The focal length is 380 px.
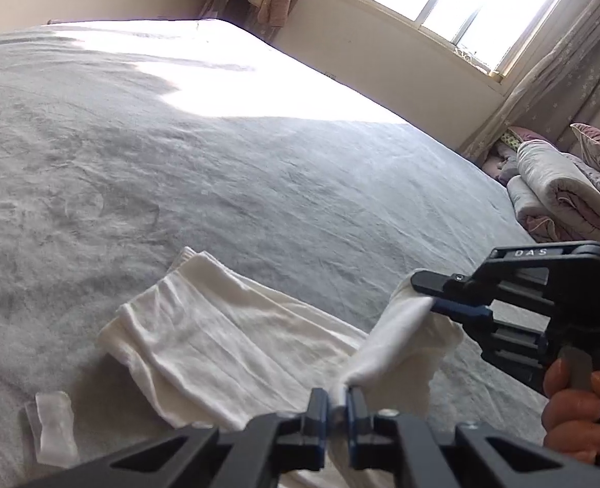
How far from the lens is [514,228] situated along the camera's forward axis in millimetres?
1009

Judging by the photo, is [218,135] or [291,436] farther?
[218,135]

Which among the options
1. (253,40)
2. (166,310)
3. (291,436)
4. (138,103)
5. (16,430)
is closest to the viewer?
(291,436)

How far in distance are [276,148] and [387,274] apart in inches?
11.01

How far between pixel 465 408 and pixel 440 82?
250.6 centimetres

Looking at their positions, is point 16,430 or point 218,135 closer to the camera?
point 16,430

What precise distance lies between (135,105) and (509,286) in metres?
0.540

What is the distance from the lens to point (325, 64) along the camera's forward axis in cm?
245.0

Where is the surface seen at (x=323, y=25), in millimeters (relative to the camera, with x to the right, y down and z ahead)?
(122, -1519, 2340)

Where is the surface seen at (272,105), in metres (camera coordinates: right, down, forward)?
(-0.063, -0.299, 0.789)

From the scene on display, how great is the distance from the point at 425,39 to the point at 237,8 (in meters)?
1.256

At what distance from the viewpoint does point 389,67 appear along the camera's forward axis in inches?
93.32

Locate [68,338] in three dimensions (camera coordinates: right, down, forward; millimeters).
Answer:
(-148, 53, 206)

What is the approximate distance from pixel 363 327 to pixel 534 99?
247.3cm

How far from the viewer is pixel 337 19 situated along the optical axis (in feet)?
7.559

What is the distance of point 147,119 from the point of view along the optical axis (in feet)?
1.613

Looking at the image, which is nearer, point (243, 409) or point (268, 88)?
point (243, 409)

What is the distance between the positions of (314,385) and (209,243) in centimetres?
15.8

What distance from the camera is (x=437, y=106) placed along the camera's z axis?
2397 mm

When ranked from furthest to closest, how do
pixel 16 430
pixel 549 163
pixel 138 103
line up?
pixel 549 163 > pixel 138 103 > pixel 16 430

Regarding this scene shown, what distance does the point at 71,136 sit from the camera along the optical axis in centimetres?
38.3

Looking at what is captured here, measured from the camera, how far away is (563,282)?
7.15 inches

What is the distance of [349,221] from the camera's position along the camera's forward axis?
50.8 cm
